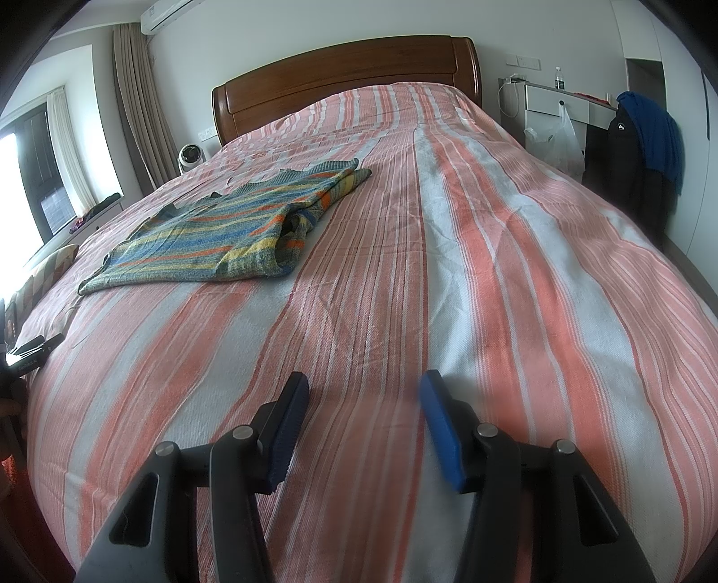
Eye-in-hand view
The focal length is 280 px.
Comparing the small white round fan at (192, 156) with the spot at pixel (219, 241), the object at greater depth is the small white round fan at (192, 156).
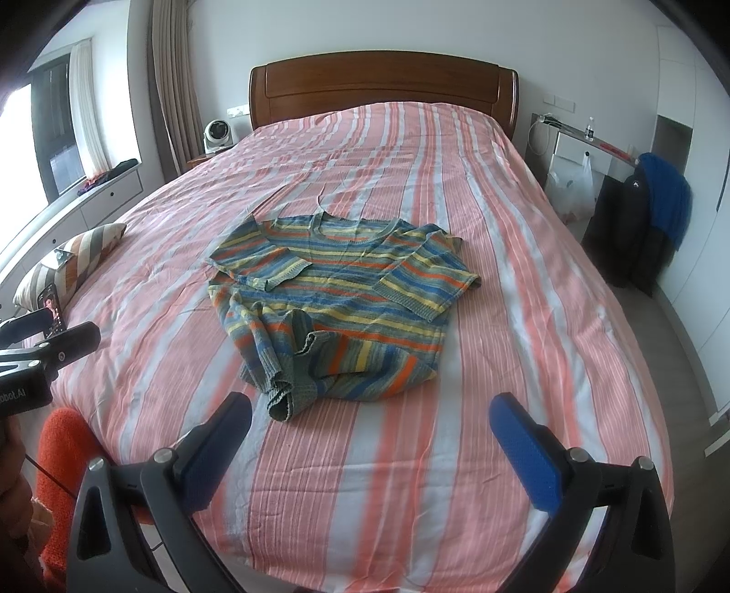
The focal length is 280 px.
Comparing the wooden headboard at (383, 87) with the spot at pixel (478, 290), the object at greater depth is the wooden headboard at (383, 87).
